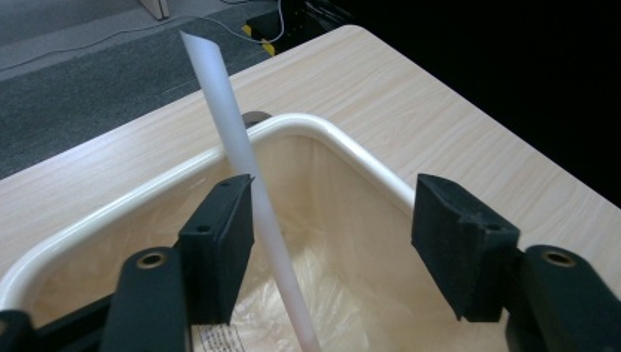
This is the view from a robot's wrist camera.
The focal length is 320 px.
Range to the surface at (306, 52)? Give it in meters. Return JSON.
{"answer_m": 0.435}
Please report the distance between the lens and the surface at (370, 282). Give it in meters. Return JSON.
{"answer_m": 0.225}
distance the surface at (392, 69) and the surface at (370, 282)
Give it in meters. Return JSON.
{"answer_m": 0.313}
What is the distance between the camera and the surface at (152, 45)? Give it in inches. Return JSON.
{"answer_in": 52.7}
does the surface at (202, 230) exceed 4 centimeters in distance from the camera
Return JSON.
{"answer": true}
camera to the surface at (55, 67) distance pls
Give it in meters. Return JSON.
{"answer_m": 1.208}
